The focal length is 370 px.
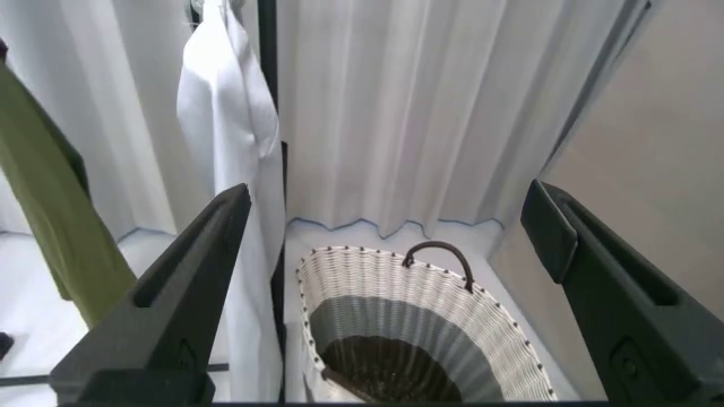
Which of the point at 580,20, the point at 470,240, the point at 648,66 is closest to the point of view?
the point at 648,66

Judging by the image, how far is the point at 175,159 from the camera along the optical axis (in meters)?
1.154

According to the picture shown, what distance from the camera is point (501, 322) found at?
69.0 centimetres

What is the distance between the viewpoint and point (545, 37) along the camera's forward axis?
1151mm

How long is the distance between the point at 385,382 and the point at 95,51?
1.157 m

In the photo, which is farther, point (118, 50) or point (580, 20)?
point (580, 20)

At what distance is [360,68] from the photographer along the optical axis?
1.110 metres

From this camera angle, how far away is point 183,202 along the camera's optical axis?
1260mm

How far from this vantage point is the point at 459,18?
41.92 inches

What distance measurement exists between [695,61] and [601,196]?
383 millimetres

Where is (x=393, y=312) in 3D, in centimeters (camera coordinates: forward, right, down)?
(86.2, 8.1, 25.8)

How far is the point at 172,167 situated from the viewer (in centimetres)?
116.5

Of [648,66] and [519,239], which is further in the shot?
[519,239]

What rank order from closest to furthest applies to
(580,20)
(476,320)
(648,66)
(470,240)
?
(476,320), (648,66), (580,20), (470,240)

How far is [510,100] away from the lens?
1.268 meters

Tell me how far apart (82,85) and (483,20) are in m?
1.156

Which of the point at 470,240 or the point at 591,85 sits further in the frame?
the point at 470,240

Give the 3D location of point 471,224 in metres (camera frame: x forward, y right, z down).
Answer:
(1.621, 0.501, 0.093)

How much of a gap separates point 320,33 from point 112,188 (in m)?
0.838

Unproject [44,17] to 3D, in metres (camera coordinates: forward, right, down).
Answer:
(0.868, -0.761, -0.452)

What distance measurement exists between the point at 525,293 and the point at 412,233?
0.486 m

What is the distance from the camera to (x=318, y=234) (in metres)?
1.428

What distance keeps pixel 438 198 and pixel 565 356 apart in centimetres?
68.8
